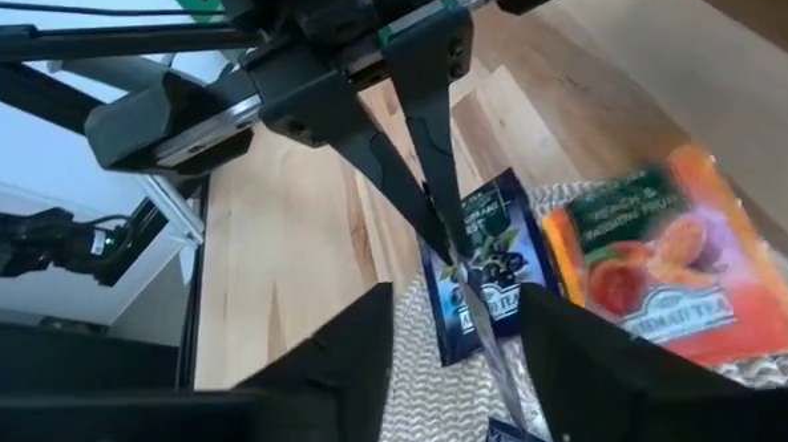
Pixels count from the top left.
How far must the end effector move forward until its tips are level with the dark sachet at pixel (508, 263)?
It's 8.0 cm.
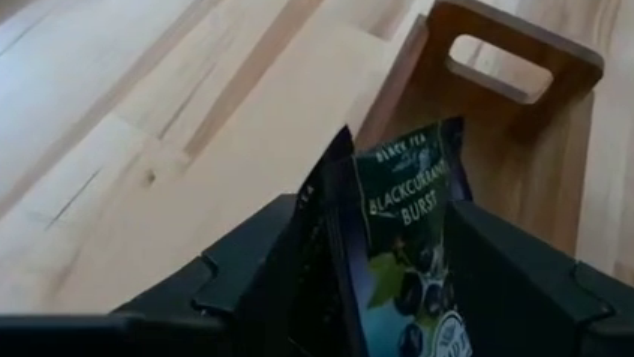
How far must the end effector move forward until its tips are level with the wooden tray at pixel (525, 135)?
It's 10.4 cm.
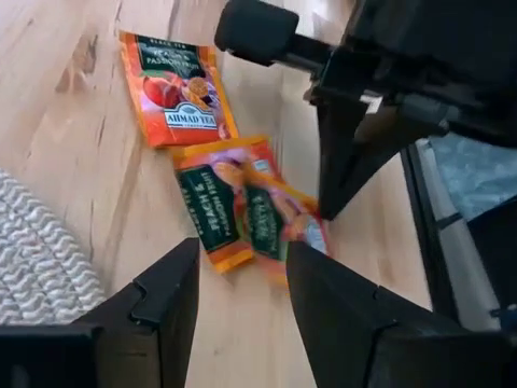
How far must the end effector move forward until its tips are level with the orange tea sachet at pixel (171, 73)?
It's 12.4 cm.
